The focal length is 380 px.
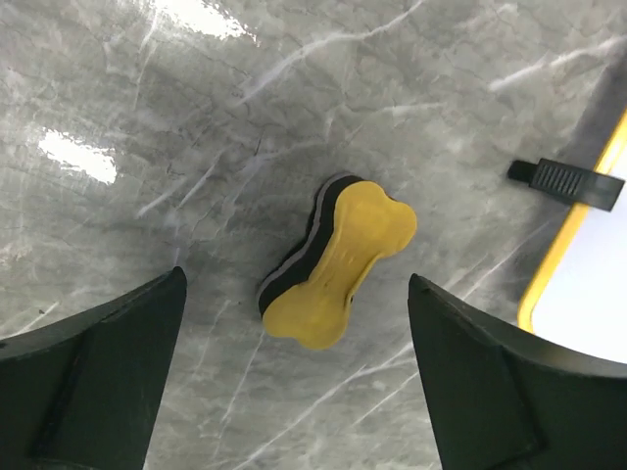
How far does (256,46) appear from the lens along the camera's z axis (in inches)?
5.19

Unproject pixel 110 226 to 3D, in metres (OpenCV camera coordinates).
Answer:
(-0.076, -0.004, 0.144)

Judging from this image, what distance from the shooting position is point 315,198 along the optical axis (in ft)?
0.52

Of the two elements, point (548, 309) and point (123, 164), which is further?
point (548, 309)

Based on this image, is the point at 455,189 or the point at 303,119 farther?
the point at 455,189

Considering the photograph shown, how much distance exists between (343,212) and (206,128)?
58 millimetres

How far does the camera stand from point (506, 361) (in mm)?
77

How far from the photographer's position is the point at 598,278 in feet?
0.53

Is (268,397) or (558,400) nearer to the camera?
(558,400)

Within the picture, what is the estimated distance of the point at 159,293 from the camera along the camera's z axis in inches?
4.99

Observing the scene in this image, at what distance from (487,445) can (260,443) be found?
0.15m

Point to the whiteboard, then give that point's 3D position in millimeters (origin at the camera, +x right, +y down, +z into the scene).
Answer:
[588, 284], at (119, 20, 163)

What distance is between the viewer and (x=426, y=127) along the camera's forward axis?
6.19 inches

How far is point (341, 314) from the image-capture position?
161 millimetres

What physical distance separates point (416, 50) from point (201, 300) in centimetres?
13.2

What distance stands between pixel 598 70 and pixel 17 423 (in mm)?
225

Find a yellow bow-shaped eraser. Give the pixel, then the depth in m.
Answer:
(338, 258), 0.149 m

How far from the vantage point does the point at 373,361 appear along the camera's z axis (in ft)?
0.66

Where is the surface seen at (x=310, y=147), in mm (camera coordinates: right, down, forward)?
(-1, -35, 149)
